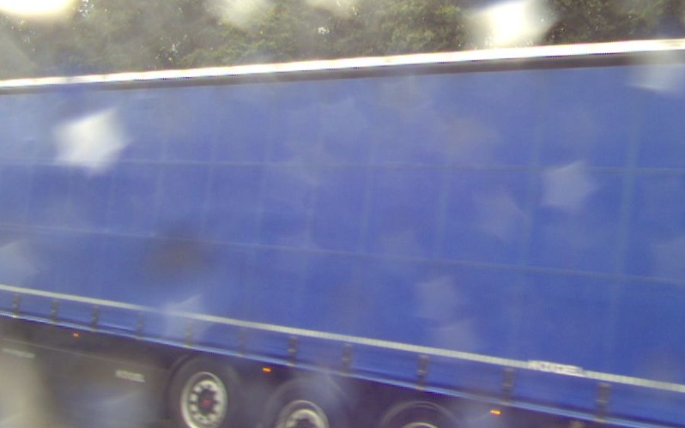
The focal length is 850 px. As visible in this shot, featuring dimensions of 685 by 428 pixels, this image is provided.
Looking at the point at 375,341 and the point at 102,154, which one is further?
the point at 102,154

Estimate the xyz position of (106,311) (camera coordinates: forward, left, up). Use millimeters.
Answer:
(9551, 2602, -1061)

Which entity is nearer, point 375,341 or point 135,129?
point 375,341

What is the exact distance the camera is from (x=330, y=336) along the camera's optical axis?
305 inches

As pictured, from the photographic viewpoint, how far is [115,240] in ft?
31.7

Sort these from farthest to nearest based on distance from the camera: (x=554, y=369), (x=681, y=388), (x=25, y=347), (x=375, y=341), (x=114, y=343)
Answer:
(x=25, y=347), (x=114, y=343), (x=375, y=341), (x=554, y=369), (x=681, y=388)

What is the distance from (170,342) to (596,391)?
4534 mm

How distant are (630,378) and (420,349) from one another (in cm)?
182

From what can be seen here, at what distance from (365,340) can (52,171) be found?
16.1ft

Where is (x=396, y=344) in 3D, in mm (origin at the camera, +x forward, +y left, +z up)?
(7316, -468, -1101)

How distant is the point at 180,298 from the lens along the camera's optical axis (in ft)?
29.2

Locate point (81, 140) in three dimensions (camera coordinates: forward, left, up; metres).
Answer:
(10.30, 3.02, 0.79)

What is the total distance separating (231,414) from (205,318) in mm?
984

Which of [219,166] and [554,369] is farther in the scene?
[219,166]

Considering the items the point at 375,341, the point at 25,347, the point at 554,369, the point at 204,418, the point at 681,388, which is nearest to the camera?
the point at 681,388

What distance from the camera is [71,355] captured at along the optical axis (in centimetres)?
937

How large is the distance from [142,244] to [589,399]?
206 inches

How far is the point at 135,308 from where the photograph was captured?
30.5 ft

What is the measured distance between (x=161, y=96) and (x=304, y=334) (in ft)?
10.8

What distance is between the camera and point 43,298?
1022 cm

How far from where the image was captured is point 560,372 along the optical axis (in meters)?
6.42

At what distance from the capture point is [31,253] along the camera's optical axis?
1045 cm

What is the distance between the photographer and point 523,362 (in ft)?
21.7
